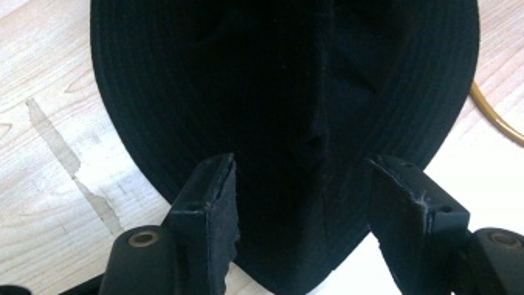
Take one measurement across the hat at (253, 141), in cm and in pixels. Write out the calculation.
Real size ≈ 19.5 cm
Edge pixels: (123, 141), (442, 141)
Size in the image = 442 − 123 = 319 px
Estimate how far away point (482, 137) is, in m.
0.21
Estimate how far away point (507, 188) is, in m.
0.21
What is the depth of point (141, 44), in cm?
20.1
